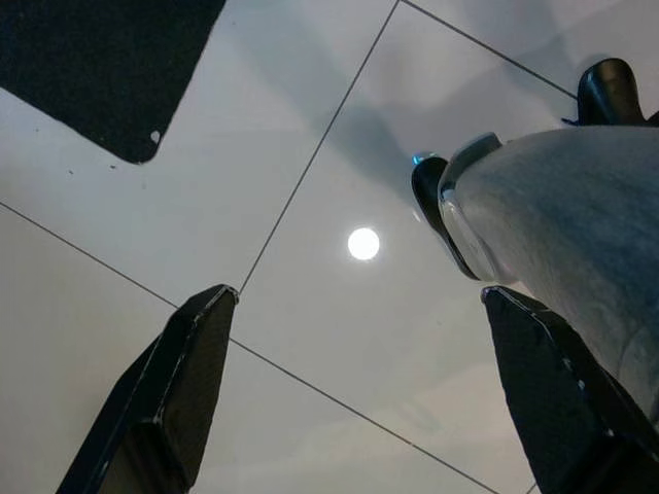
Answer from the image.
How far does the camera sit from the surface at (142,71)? It's roughly 64.6 cm from the lens.
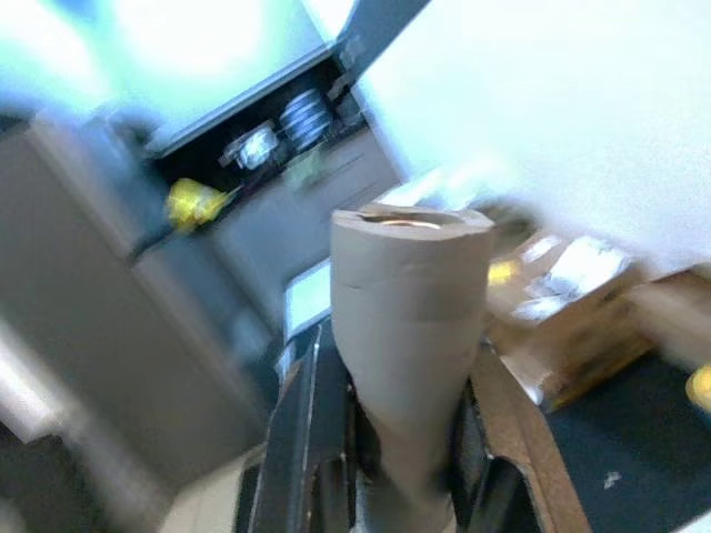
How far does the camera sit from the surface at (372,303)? It's roughly 6.6 cm from the lens.
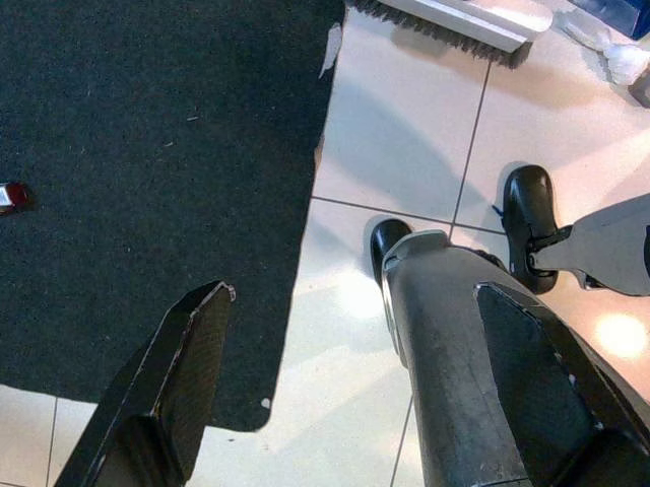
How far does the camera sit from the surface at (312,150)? It's roughly 60.1 cm from the lens.
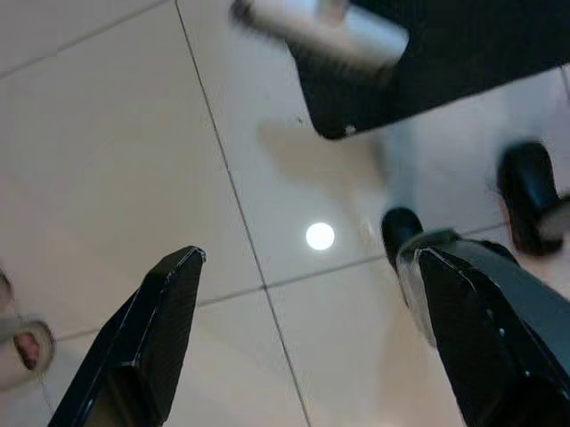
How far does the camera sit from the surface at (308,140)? It's roughly 59.9 cm from the lens.
